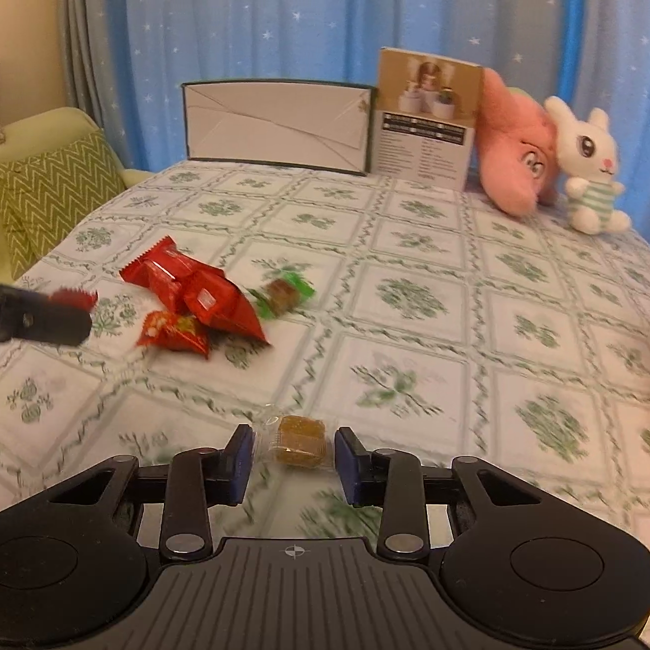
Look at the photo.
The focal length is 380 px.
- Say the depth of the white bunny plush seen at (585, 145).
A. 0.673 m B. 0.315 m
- B.
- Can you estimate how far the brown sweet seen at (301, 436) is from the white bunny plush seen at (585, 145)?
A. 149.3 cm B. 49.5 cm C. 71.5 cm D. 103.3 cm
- B.
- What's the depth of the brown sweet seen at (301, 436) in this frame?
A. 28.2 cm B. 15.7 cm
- B.
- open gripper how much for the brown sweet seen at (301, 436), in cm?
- 2.1 cm.
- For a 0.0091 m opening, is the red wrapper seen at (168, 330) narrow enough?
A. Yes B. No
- B.
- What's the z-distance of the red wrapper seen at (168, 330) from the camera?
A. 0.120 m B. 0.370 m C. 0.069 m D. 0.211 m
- D.
